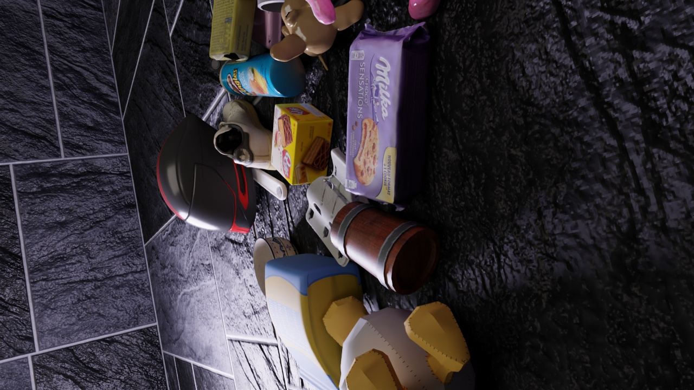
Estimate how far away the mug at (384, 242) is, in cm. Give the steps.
Endpoints: (332, 222), (434, 268)
Real size ≈ 13.4 cm
Apparent size = √((434 - 332)² + (268 - 222)²) = 112 px
Focal length ≈ 500 px
Depth = focal length × real size / apparent size = 500 × 13.4 / 112 = 59.8 cm
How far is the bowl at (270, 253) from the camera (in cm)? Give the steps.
Endpoints: (264, 238), (264, 295)
Real size ≈ 10.5 cm
Apparent size = 295 - 238 = 57 px
Depth = focal length × real size / apparent size = 500 × 10.5 / 57 = 92.1 cm
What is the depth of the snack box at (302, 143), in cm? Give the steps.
Endpoints: (300, 103), (300, 185)
Real size ≈ 12.6 cm
Apparent size = 185 - 103 = 82 px
Depth = focal length × real size / apparent size = 500 × 12.6 / 82 = 76.8 cm
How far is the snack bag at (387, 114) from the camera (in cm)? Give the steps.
Endpoints: (394, 29), (386, 203)
Real size ≈ 20.0 cm
Apparent size = √((394 - 386)² + (203 - 29)²) = 174 px
Depth = focal length × real size / apparent size = 500 × 20.0 / 174 = 57.5 cm
